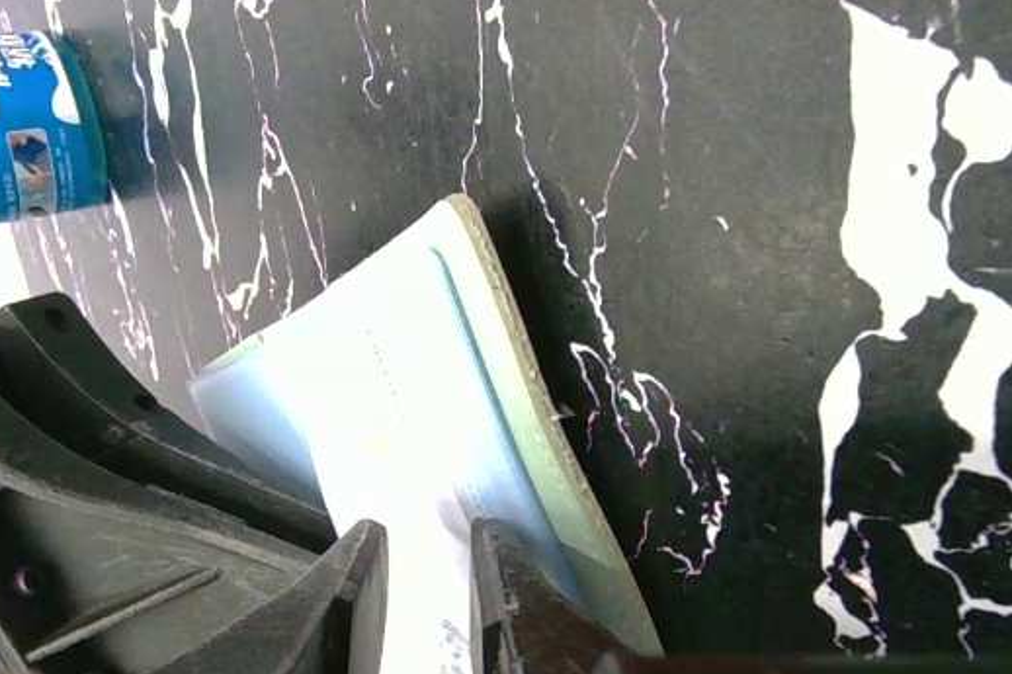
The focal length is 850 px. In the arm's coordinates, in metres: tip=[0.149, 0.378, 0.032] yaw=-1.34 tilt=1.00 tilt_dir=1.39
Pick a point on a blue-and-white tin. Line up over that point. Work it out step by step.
Blue-and-white tin: pixel (8, 86)
Where the gripper would land: (470, 519)
Offset right in the image ≈ -0.238 m
Offset up in the image ≈ 0.049 m
Image right, in the arm's axes = (cos(yaw), sin(yaw)) = (cos(-1.34), sin(-1.34)) = (0.229, -0.973)
Image up, in the arm's axes = (-sin(yaw), cos(yaw)) = (0.973, 0.229)
Move = offset right × image right + offset up × image up = -0.238 × (0.229, -0.973) + 0.049 × (0.973, 0.229) = (-0.007, 0.243) m
Goal = tip + move = (0.149, 0.378) + (-0.007, 0.243) = (0.142, 0.621) m
Length of the move = √((-0.007)² + 0.243²) = 0.243 m
Lined up before moving (within 0.02 m)? 0.243 ≥ 0.02, so no
